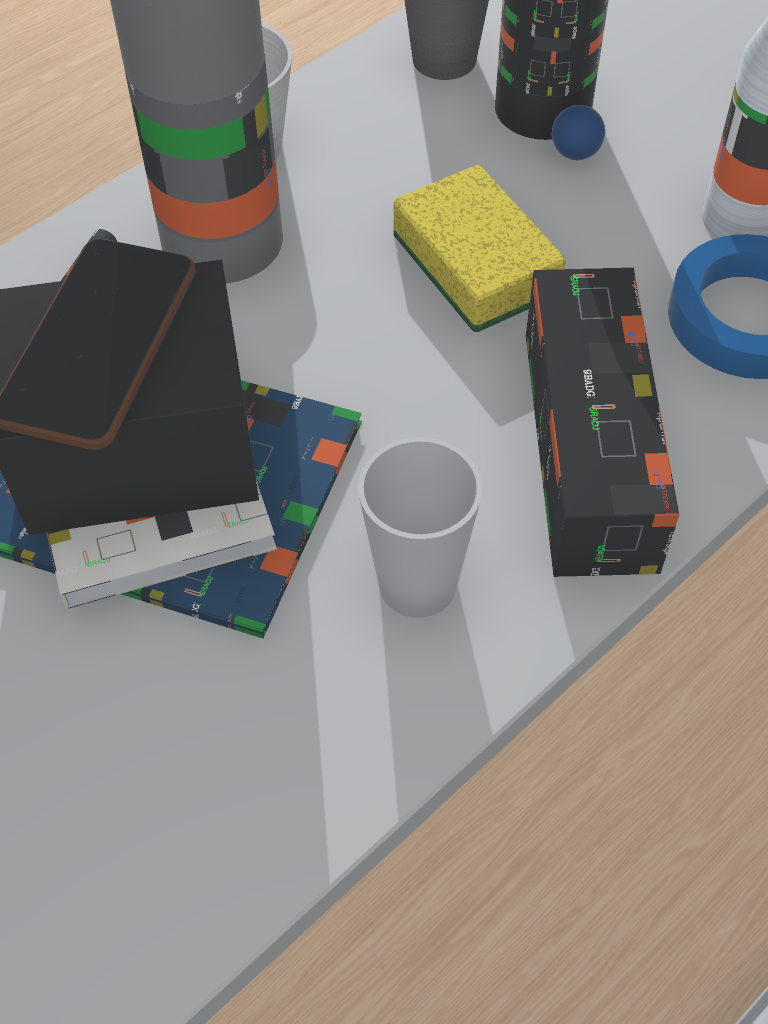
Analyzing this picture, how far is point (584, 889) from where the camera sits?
1343 millimetres

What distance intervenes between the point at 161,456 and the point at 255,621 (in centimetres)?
11.0

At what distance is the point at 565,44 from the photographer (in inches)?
36.58

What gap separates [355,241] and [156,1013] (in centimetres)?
54.2

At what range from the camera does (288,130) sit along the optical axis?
1.009m

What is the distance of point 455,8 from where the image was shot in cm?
97.7

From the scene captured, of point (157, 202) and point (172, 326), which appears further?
point (157, 202)

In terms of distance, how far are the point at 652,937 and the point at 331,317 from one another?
76.6cm

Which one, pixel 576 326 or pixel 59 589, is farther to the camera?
pixel 576 326

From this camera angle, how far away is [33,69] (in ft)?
6.864

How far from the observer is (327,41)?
6.972 feet

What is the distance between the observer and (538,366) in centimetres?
82.4

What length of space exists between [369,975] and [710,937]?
0.346m

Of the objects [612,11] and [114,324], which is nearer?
[114,324]

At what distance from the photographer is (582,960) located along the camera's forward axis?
51.32 inches

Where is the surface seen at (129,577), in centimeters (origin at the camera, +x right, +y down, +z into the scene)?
(-14.9, 3.8, 76.0)

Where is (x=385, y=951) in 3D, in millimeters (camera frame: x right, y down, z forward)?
(2, 443, 1310)
